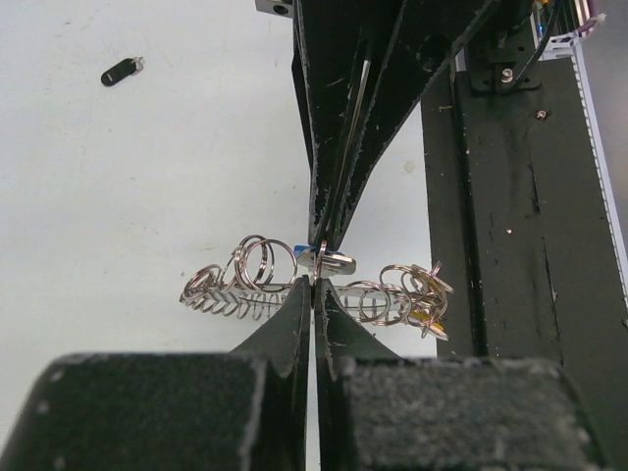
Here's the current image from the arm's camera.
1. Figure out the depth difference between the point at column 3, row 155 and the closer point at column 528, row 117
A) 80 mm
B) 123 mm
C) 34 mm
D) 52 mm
A
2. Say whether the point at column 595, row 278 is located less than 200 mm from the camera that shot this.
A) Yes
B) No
B
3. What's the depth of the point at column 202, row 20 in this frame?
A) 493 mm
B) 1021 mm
A
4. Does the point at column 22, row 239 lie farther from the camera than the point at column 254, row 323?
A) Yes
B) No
A
